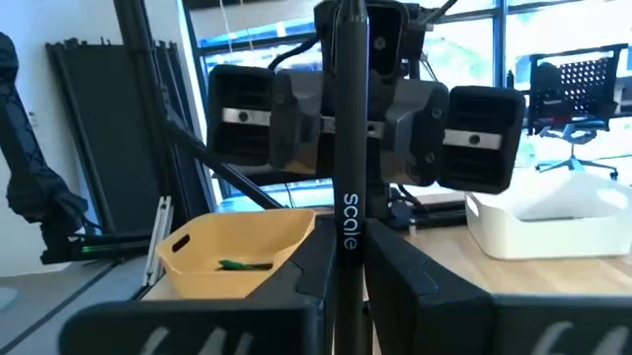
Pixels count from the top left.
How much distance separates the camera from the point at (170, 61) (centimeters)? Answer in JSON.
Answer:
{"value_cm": 297.0}
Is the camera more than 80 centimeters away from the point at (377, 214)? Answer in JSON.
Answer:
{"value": false}
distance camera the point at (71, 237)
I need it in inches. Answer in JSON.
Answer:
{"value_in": 24.0}
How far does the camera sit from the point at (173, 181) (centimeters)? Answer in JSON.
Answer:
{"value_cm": 55.2}
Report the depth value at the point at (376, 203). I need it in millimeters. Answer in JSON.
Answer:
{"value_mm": 558}
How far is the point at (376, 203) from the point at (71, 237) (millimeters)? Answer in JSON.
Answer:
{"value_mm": 585}
